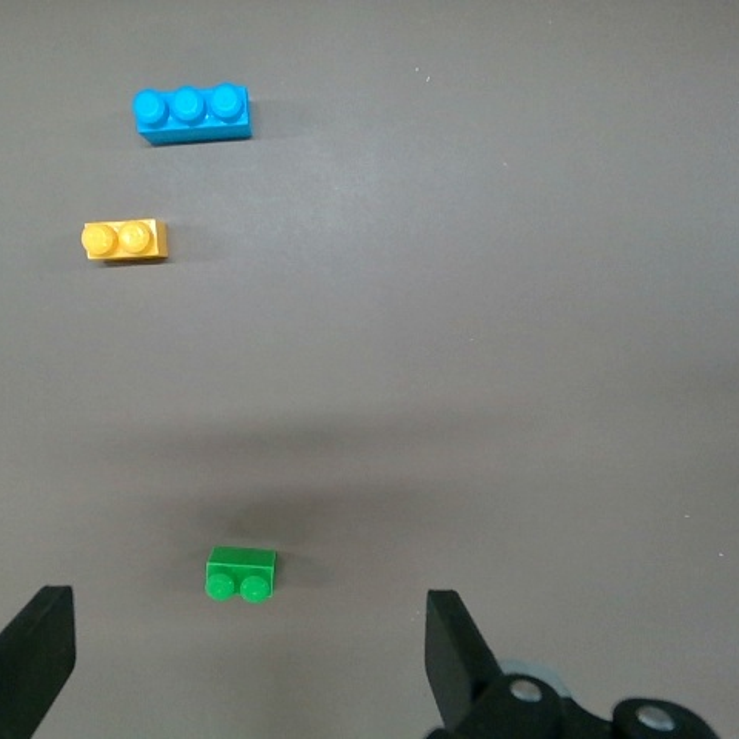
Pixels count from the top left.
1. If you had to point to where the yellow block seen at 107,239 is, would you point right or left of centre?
left
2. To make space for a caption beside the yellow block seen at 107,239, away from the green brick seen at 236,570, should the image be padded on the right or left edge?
left
